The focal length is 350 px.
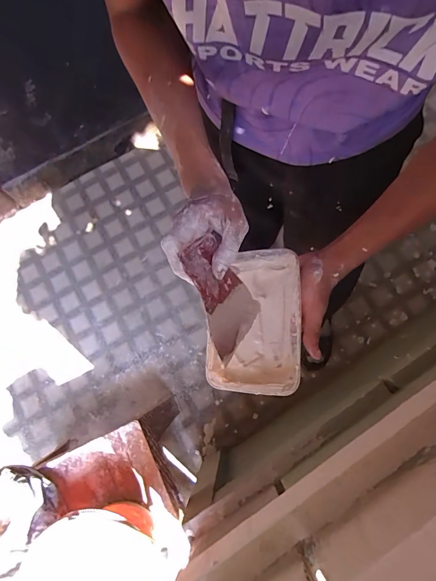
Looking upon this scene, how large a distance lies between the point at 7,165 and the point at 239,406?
125.8 cm

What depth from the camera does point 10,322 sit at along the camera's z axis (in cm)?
145.4

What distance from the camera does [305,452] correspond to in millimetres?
753

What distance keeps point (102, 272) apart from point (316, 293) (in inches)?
48.11

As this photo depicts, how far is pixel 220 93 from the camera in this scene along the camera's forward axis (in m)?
0.441

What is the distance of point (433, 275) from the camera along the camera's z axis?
135.9 cm

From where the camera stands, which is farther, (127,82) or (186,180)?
(127,82)

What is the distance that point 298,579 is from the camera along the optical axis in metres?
0.410

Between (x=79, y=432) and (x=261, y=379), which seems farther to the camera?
(x=79, y=432)

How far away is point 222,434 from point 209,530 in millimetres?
584

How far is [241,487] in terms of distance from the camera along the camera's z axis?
75.8cm

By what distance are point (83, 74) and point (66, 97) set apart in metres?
0.101

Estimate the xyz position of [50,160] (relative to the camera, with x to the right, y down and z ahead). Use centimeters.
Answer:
(-66.9, -51.8, 139.9)

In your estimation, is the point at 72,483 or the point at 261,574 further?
the point at 72,483

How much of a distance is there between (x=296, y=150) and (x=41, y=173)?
125.9 centimetres

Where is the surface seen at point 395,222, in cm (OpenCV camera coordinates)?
(20.4, -7.8, 40.2)

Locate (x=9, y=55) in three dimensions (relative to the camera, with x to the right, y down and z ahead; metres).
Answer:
(-0.630, -0.711, 1.057)

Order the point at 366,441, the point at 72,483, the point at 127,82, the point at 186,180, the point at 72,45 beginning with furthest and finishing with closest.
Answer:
the point at 127,82 → the point at 72,45 → the point at 72,483 → the point at 366,441 → the point at 186,180

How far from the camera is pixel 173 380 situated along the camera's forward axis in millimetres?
1340

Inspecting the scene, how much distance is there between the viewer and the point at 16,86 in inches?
43.40

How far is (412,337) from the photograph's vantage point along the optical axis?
125.8 cm

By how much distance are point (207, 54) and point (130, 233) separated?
3.914 feet

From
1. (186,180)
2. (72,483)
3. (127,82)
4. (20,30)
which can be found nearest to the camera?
(186,180)
